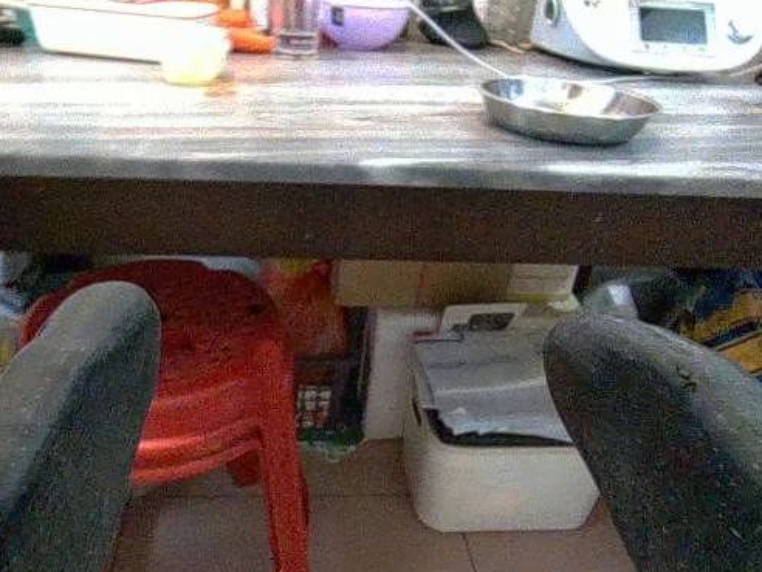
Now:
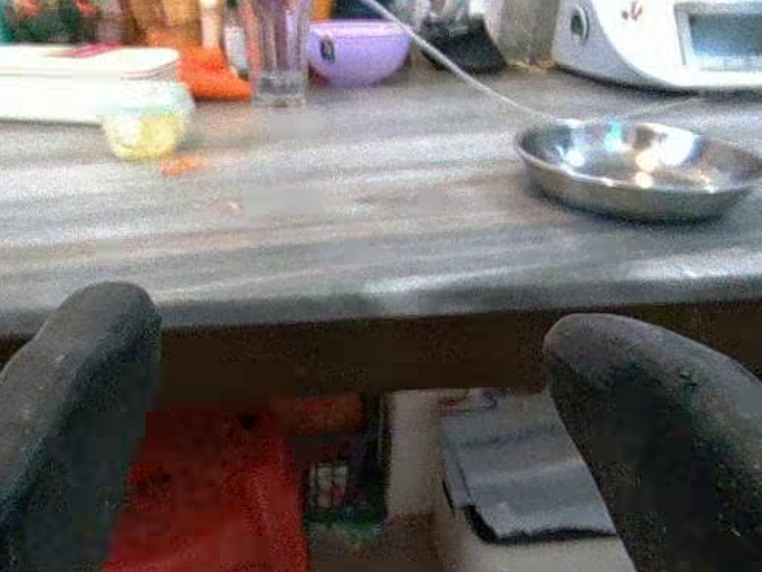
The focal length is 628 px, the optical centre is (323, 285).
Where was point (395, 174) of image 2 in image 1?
[386, 105]
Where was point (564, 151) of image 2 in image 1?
[516, 95]
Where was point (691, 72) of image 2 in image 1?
[638, 54]
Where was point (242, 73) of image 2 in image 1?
[264, 31]
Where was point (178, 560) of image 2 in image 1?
[198, 402]
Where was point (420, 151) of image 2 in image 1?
[407, 93]
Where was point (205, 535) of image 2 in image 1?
[219, 386]
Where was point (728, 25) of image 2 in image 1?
[670, 18]
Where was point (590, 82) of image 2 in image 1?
[558, 60]
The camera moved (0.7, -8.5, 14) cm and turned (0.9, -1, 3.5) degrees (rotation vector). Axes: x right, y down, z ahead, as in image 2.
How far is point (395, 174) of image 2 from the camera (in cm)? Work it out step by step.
Same point in image 1: (386, 105)
Lens distortion: small
Without the rotation = (386, 105) rotated by (-0.9, 1, -3.5) degrees = (386, 111)
Shift in y = 111 − 174 = -63 px
Pixels from centre = 111 − 285 = -174 px
Depth = (focal length × move down − pixels from centre × move ahead) / shift = (628 × (-8.5) − (-174) × 14) / (-63) = (-5338 − (-2436)) / (-63) = -2902 / (-63) = 46.1 cm
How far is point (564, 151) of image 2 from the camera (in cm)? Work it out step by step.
Same point in image 1: (516, 95)
Lens distortion: small
Without the rotation = (516, 95) rotated by (-0.9, 1, -3.5) degrees = (515, 93)
Shift in y = 93 − 151 = -58 px
Pixels from centre = 93 − 285 = -192 px
Depth = (focal length × move down − pixels from centre × move ahead) / shift = (628 × (-8.5) − (-192) × 14) / (-58) = (-5338 − (-2688)) / (-58) = -2650 / (-58) = 45.7 cm
